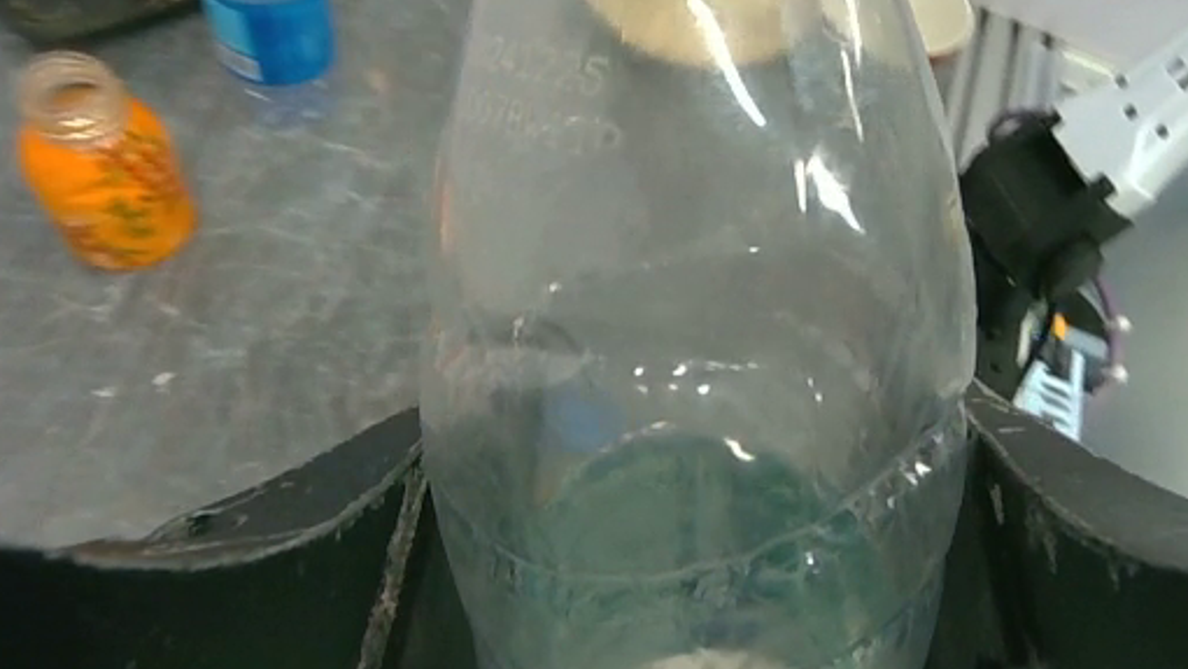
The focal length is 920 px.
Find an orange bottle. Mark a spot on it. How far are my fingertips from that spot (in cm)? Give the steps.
Where the fingertips would meet: pixel (714, 346), depth: about 14.9 cm
Orange bottle: pixel (96, 157), depth: about 42.1 cm
Forward = object depth - fingertip depth = 42.1 - 14.9 = 27.2 cm
Right of the fingertips: about -29.1 cm
Down from the fingertips: about -5.3 cm
Straight-line distance = sqrt(forward^2 + right^2 + down^2) = sqrt(27.2^2 + (-29.1)^2 + (-5.3)^2) = 40.2 cm
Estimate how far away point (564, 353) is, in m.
0.074
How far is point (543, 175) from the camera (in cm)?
7.5
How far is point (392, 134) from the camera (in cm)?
57.3
